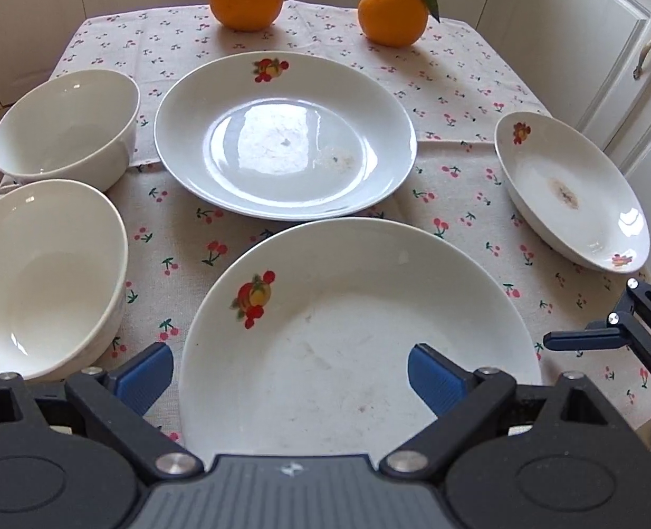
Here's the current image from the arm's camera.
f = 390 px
As seen in the photo, which lies farther from the camera: the spot at (594, 266) or the smaller stained plate at (571, 191)?
(A) the smaller stained plate at (571, 191)
(B) the spot at (594, 266)

A

Along the viewing direction, how far away is the large white plate at (360, 338)?
(A) 2.9 inches
(B) 4.9 inches
(C) 1.7 inches
(D) 8.5 inches

D

depth of the spot at (538, 342)
(A) 9.3 inches
(B) 16.5 inches

A

The spot at (477, 92) vs the spot at (307, 384), which is nearer the lens?
(A) the spot at (477, 92)
(B) the spot at (307, 384)

B

